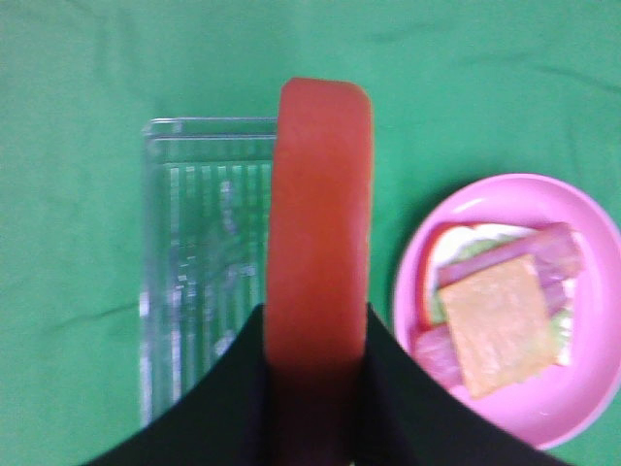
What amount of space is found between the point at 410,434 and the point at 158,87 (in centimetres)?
31.9

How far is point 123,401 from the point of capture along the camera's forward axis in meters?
0.31

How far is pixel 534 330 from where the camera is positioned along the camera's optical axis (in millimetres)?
361

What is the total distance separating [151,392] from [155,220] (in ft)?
0.37

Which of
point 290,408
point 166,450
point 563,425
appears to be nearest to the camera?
point 166,450

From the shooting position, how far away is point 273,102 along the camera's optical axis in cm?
35.8

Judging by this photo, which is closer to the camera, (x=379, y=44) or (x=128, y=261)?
(x=128, y=261)

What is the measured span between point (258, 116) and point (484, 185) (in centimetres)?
17.7

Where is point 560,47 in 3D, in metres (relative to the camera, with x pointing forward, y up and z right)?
(0.430, 0.146, 0.224)

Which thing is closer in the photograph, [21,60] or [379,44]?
[21,60]

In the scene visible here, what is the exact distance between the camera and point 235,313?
33.3 cm

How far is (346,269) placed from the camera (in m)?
0.09

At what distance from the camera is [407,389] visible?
0.259ft

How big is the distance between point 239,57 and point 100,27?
0.10 m

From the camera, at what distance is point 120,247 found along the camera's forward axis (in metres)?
0.32

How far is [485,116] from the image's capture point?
0.40 metres

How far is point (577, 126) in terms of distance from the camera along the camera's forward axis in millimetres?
427

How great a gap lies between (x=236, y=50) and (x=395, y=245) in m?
0.19

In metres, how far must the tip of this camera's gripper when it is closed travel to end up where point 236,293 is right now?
0.22

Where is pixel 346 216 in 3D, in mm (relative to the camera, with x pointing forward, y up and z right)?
(87, -1, 7)

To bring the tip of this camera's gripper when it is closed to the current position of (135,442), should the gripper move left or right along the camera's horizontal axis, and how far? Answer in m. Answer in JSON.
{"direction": "left", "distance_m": 0.023}

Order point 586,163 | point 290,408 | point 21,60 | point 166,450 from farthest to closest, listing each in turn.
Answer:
point 586,163, point 21,60, point 290,408, point 166,450

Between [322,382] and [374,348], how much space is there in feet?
0.04

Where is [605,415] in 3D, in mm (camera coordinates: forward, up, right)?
(408, -172, 252)

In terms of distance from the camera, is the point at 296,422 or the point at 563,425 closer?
the point at 296,422

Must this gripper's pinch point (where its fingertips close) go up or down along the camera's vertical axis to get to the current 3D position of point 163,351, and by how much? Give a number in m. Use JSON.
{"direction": "down", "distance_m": 0.061}

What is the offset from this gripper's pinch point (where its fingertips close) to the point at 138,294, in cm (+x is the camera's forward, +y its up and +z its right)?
(19.9, -2.3, -11.3)
